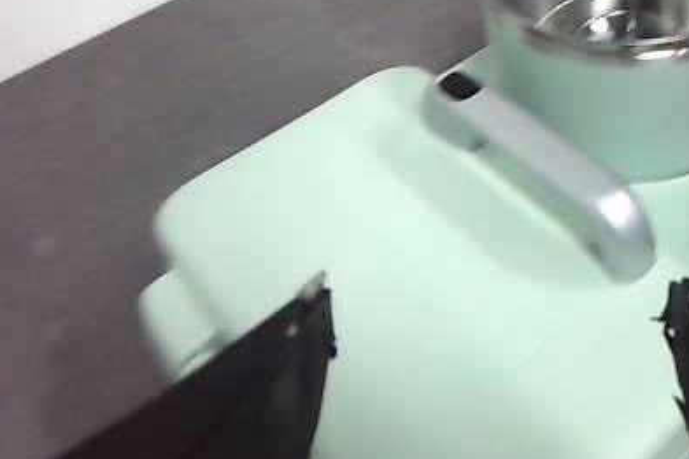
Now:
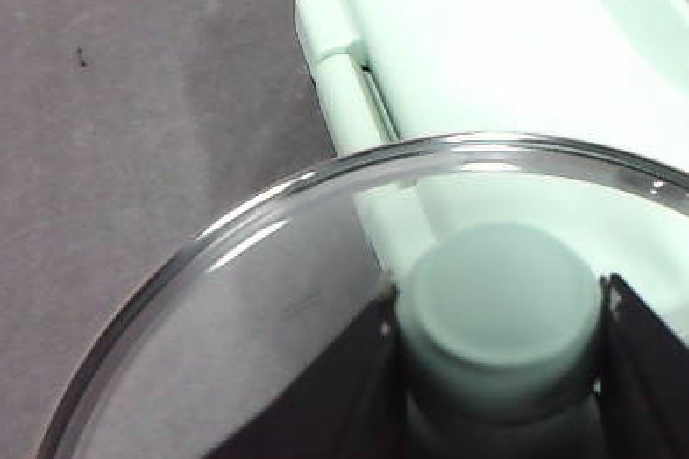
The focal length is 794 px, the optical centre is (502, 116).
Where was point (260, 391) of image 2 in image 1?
out of view
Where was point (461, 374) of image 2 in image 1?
moved
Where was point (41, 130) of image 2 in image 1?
out of view
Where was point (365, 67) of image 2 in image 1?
hidden
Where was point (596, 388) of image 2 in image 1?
on the gripper
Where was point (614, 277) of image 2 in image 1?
moved
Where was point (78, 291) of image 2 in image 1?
out of view
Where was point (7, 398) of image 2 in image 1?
out of view
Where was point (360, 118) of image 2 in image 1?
hidden
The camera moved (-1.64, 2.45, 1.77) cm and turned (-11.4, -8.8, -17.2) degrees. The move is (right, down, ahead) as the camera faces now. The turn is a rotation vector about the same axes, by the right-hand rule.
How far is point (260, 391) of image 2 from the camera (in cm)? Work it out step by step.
Same point in image 1: out of view, so can't triangulate
Depth ~ 15.1 cm
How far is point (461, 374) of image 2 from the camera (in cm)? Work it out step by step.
Same point in image 1: it moved, so can't triangulate
Depth ~ 9.8 cm
